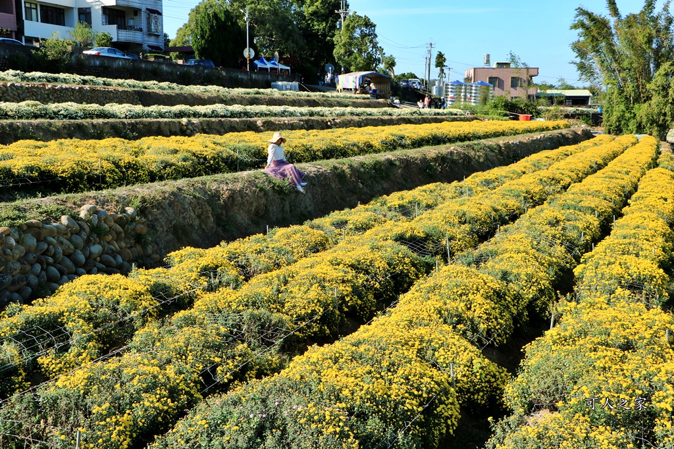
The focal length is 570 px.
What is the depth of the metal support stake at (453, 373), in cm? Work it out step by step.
Endpoints: (451, 361), (454, 389)
Physical size ≈ 31.4 cm
Apparent size = √((454 − 451)² + (389 − 361)²) = 28 px
Distance from the camera = focal length × physical size ÷ apparent size = 570 × 31.4 ÷ 28 = 639.2 cm
